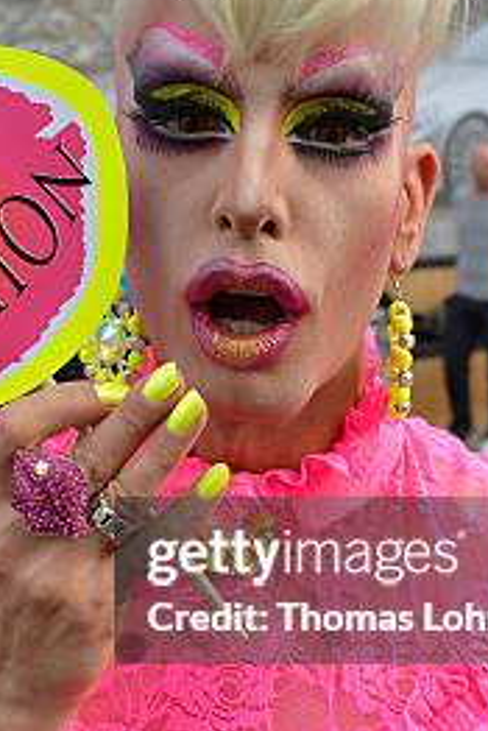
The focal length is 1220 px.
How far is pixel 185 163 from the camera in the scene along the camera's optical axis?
91cm

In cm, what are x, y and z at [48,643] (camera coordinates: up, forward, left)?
(-17, 77, 12)

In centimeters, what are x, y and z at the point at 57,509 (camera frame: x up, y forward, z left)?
(-9, 75, 11)

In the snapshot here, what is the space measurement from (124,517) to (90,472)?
0.11ft

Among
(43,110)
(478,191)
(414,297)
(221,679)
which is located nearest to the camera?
(43,110)

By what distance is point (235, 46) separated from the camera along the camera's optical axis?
2.96 feet

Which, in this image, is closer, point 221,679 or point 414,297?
point 221,679

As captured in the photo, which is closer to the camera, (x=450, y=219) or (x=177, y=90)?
(x=177, y=90)

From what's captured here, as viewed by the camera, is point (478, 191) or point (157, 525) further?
point (478, 191)

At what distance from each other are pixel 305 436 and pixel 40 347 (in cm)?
29

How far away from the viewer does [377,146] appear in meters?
0.95

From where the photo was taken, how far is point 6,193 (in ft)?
2.68

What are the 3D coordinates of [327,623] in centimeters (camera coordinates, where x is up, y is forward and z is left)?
(-20, 97, -7)

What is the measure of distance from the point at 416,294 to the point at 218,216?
804 centimetres

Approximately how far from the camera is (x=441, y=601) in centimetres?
101

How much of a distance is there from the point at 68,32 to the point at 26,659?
741 centimetres

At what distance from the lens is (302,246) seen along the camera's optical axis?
35.8 inches

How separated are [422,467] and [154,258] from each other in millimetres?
328

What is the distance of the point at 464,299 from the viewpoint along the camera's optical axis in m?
6.64

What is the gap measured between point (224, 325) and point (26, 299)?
0.15 meters

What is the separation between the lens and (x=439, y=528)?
3.43ft

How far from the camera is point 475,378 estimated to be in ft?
27.2

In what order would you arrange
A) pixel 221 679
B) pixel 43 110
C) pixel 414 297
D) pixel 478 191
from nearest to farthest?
pixel 43 110, pixel 221 679, pixel 478 191, pixel 414 297
